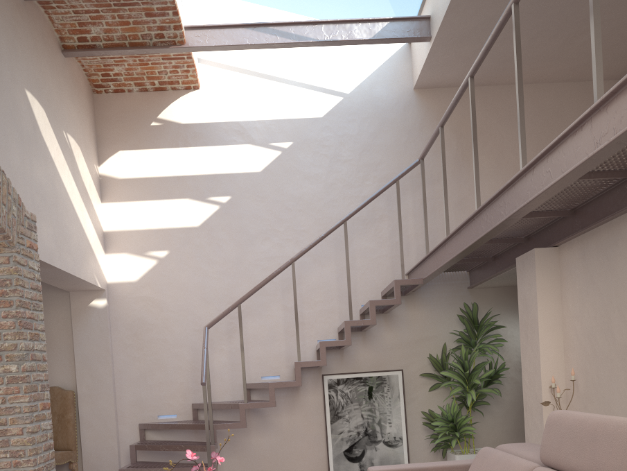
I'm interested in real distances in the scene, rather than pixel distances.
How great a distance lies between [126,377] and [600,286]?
488 centimetres

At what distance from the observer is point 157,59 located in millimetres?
7033

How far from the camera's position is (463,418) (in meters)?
6.02

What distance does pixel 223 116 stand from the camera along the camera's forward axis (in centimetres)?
743

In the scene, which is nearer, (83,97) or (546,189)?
(546,189)

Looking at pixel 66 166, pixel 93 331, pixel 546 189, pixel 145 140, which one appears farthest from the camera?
pixel 145 140

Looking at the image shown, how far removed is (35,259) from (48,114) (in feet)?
4.78

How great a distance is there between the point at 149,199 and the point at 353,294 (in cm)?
247

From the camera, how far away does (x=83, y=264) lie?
6.25 meters

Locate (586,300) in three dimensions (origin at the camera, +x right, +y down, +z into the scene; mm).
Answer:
(1892, 443, 4364)

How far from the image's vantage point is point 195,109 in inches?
293

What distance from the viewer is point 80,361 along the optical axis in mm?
6711

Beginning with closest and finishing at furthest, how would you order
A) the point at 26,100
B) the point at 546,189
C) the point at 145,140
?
the point at 546,189 < the point at 26,100 < the point at 145,140

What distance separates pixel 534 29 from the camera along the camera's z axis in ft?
21.3

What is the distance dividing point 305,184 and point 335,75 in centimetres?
123

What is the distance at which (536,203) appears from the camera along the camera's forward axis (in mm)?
3553

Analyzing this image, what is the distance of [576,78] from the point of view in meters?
7.58

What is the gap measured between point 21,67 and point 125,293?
2.46m

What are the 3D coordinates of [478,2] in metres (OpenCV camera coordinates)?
(1.41, -1.92, 6.02)

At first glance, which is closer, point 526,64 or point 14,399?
point 14,399

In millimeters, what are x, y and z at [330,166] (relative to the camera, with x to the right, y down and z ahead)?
(192, -730, 7356)

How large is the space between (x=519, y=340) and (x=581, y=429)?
4.77 m

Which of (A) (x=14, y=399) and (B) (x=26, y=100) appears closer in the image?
(A) (x=14, y=399)
